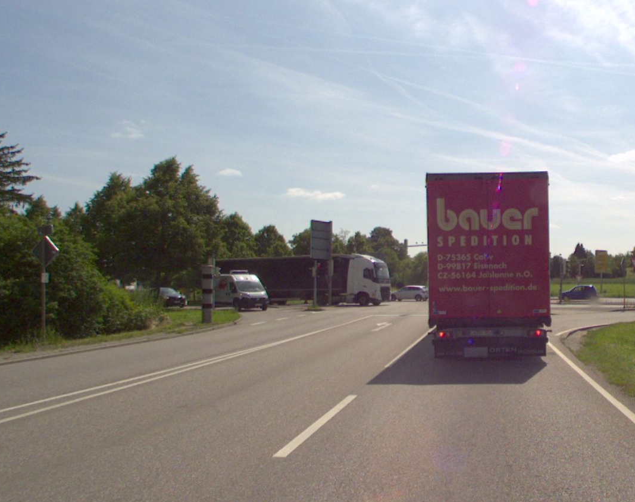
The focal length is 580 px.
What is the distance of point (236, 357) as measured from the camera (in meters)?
14.2

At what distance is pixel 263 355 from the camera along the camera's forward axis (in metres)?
14.3

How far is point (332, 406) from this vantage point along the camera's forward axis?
761cm

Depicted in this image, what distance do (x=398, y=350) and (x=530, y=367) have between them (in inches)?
170

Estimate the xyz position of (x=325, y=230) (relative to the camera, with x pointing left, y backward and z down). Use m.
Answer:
(-1.13, -44.95, -1.42)

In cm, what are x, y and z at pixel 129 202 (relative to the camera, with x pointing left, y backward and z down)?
(1090, -4119, -282)

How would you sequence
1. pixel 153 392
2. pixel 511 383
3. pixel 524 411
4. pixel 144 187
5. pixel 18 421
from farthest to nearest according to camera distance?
1. pixel 144 187
2. pixel 153 392
3. pixel 511 383
4. pixel 18 421
5. pixel 524 411

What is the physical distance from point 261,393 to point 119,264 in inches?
1265

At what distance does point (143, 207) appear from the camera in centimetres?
3947

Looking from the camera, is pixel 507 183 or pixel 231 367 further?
pixel 231 367

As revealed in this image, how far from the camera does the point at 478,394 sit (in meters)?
7.80

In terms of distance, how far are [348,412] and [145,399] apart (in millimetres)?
3231

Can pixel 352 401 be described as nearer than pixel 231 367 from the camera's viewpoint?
Yes

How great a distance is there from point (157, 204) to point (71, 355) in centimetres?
2486

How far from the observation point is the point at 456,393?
26.6 ft

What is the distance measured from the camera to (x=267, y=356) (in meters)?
13.9

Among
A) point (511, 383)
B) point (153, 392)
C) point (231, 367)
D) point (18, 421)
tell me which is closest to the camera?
point (18, 421)

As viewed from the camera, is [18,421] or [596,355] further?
[596,355]

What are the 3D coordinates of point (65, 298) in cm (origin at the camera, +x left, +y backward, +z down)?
(830, -2352, 176)

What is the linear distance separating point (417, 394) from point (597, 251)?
188 feet

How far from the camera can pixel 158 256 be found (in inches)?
1584

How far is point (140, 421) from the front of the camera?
7.42 metres

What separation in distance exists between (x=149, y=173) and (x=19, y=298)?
67.7 ft
